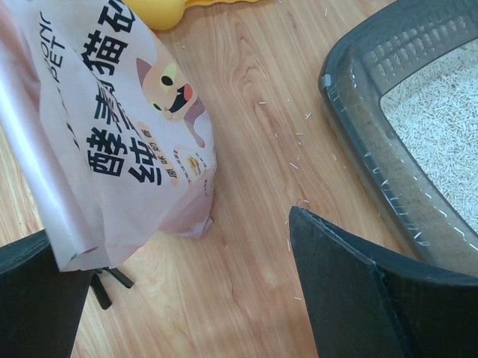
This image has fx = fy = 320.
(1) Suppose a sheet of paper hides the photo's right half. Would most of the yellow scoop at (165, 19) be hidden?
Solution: no
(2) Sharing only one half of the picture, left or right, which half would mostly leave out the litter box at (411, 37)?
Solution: left
